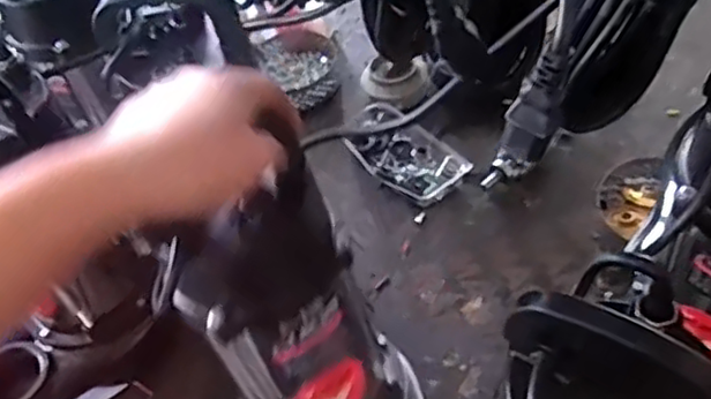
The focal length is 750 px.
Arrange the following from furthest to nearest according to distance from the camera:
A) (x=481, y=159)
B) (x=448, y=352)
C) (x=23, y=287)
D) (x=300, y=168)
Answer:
(x=481, y=159)
(x=448, y=352)
(x=300, y=168)
(x=23, y=287)

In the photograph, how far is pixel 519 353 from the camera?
0.40 m

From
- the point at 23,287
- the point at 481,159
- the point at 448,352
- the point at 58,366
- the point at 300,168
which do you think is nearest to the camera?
the point at 23,287

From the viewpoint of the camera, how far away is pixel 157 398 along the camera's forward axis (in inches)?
31.04

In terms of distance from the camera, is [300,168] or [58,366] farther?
[58,366]

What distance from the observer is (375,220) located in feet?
2.96

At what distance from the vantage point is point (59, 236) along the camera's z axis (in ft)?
1.23

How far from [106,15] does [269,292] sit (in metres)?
0.27

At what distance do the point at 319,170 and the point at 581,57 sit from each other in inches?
20.04

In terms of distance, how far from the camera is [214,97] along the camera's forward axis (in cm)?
42.2

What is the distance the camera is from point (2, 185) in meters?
0.37

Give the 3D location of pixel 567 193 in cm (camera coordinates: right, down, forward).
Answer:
(26.1, -0.8, 92.7)

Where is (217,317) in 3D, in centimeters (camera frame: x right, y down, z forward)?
(-8.9, 7.6, 48.7)

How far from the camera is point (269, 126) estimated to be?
0.47m

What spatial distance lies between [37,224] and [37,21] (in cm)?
42.4

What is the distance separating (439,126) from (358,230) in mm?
179

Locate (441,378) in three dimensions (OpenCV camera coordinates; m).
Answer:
(0.088, 0.184, 0.772)

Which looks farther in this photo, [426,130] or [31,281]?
[426,130]

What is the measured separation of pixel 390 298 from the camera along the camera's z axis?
83.6cm

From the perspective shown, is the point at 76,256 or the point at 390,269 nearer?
the point at 76,256

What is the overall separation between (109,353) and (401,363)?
0.959 feet

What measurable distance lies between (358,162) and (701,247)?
1.560 feet

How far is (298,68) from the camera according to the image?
108.5cm
